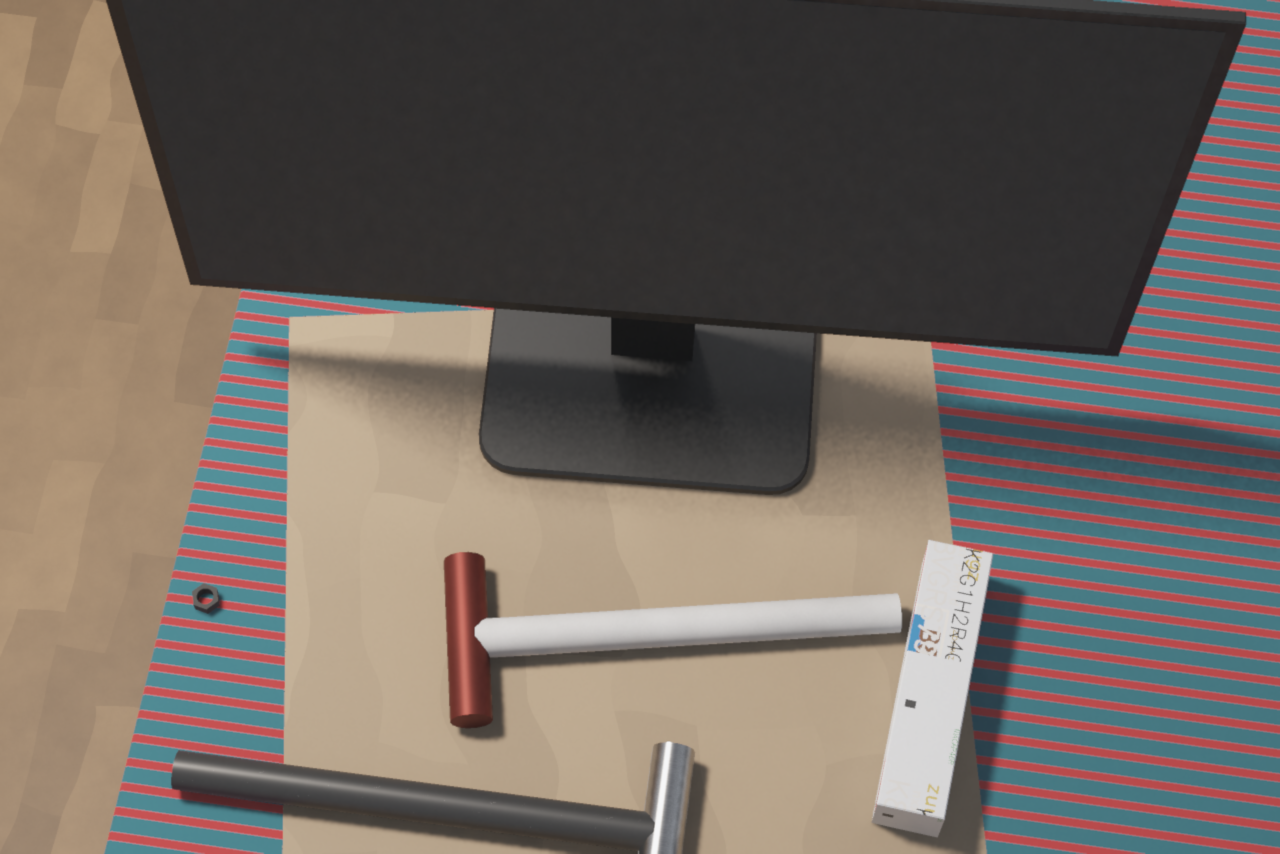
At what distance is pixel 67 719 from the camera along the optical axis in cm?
262.3

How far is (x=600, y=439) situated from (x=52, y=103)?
4.704 feet

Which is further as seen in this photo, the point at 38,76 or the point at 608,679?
the point at 38,76

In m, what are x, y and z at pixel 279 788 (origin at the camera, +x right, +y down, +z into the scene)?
(-0.222, 0.223, 1.596)

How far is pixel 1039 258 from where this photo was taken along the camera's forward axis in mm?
1565

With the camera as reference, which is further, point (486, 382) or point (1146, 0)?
point (1146, 0)

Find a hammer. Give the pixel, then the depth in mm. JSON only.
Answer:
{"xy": [623, 630], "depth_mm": 1643}

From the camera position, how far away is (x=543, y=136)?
58.52 inches

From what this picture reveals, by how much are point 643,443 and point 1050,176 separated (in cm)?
36.5

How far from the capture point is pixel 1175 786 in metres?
1.628

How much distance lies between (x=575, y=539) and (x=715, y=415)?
12.7 centimetres

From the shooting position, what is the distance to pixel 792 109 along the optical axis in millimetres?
1440

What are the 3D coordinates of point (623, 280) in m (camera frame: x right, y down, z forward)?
(-0.010, -0.092, 1.631)

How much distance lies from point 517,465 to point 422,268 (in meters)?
0.155

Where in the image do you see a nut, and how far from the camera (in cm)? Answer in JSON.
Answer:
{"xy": [202, 591], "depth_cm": 167.3}

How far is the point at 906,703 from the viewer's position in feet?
5.279

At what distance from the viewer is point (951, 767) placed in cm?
159.1

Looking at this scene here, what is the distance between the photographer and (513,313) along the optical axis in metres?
1.758

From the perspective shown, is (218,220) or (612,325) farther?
(612,325)
